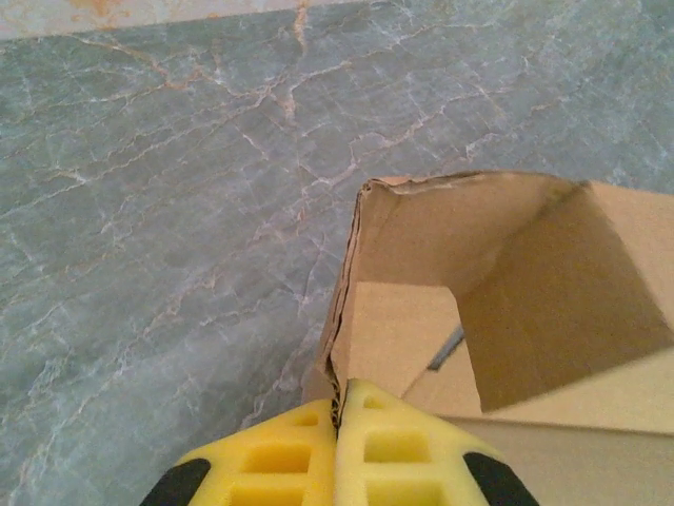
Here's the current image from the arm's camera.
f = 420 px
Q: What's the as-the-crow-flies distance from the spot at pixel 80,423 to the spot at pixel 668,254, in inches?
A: About 9.2in.
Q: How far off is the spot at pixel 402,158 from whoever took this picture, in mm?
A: About 294mm.
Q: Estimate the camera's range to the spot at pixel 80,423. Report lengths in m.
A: About 0.194m.
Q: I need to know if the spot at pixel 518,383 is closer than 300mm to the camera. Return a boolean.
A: True
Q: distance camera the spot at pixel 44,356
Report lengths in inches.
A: About 7.8in.
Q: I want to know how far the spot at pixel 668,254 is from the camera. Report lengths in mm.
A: About 95mm.
